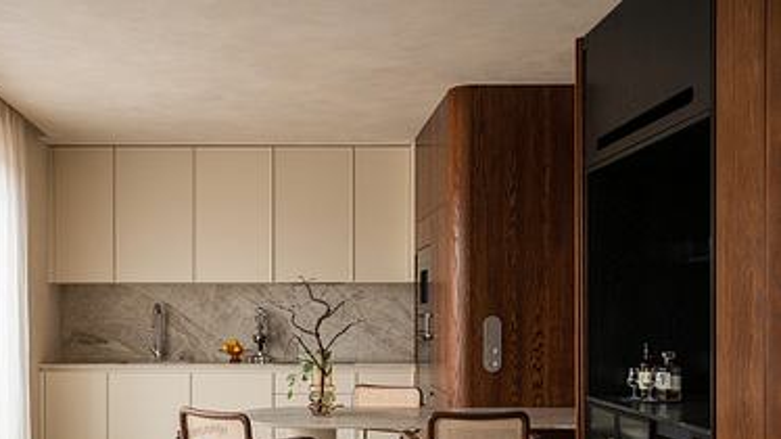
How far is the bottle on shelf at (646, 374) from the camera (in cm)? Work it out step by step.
Opposite edges: (646, 342), (644, 400)
True span ≈ 24.3 cm
Span in the image = √((646 − 644)² + (400 − 342)²) = 58 px
Focal length ≈ 980 px
Distance = focal length × true span ÷ span in the image = 980 × 24.3 ÷ 58 = 410.6 cm
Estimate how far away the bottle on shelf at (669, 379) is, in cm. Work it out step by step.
Opposite edges: (668, 350), (668, 402)
True span ≈ 21.4 cm
Span in the image = 402 − 350 = 52 px
Distance = focal length × true span ÷ span in the image = 980 × 21.4 ÷ 52 = 403.3 cm
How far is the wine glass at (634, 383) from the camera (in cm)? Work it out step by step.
Opposite edges: (631, 367), (633, 400)
True span ≈ 14.3 cm
Span in the image = √((633 − 631)² + (400 − 367)²) = 33 px
Distance = focal length × true span ÷ span in the image = 980 × 14.3 ÷ 33 = 424.7 cm
